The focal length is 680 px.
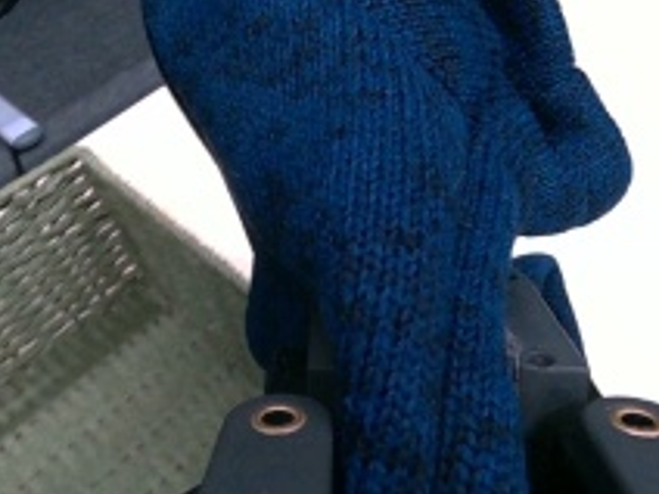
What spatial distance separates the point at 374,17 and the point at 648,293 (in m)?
0.375

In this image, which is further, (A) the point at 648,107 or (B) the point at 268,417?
(A) the point at 648,107

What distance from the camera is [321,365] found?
8.2 centimetres

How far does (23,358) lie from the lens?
39.0 cm

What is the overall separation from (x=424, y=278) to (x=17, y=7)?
6.559 ft

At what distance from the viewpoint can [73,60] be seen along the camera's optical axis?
166.0 cm

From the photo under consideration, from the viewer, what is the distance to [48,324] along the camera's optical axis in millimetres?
391

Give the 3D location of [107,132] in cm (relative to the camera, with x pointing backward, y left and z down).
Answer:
(-52.1, 16.7, -8.7)

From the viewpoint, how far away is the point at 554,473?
0.079 m

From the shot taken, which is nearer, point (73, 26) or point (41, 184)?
point (41, 184)

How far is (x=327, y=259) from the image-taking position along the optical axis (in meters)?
0.084

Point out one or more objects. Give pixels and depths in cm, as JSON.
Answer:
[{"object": "blue knit", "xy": [399, 209], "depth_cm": 8.4}]

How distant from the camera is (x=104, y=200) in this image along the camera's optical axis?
363 mm

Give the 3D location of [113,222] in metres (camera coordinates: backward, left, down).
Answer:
(-0.380, 0.119, -0.013)

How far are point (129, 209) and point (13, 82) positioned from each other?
147.4 cm

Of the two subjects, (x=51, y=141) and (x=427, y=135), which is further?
(x=51, y=141)

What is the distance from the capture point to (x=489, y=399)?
75 millimetres

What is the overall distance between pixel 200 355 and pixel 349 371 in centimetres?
33.1
